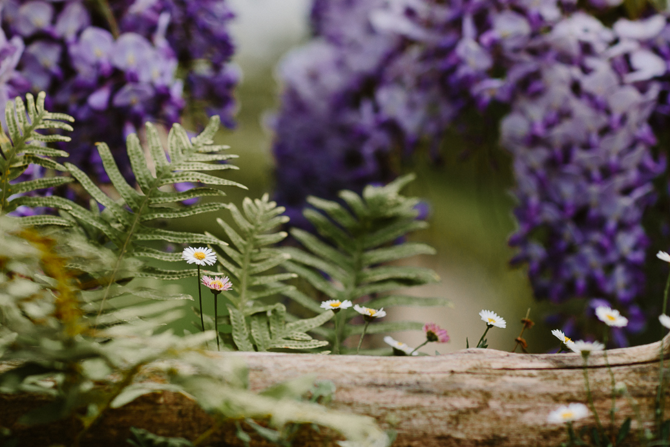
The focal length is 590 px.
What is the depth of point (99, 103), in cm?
47.1
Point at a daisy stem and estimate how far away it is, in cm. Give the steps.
Location: (612, 384)
Edge pixels: (606, 328), (614, 443)
Span in pixels = √((614 - 606)² + (443 - 328)²) = 115 px
Real span ≈ 6.2 cm
Distance = focal length · real span / span in pixels = 590 · 6.2 / 115 = 31.8 cm
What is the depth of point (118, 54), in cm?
48.5
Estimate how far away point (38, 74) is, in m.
0.485
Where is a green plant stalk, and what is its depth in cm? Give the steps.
Location: (590, 397)
Edge pixels: (582, 356), (601, 435)
Span in pixels = √((601 - 582)² + (435 - 356)²) = 81 px
Real span ≈ 4.4 cm
Distance = focal length · real span / span in pixels = 590 · 4.4 / 81 = 32.0 cm
